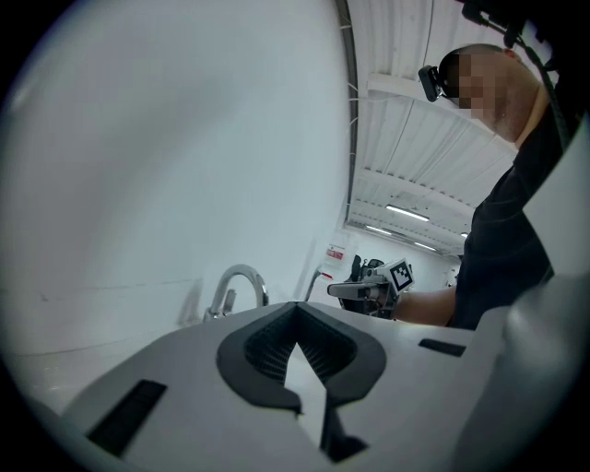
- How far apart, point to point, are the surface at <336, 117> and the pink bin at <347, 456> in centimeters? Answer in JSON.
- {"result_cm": null}
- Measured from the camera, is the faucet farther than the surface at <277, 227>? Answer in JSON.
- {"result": false}
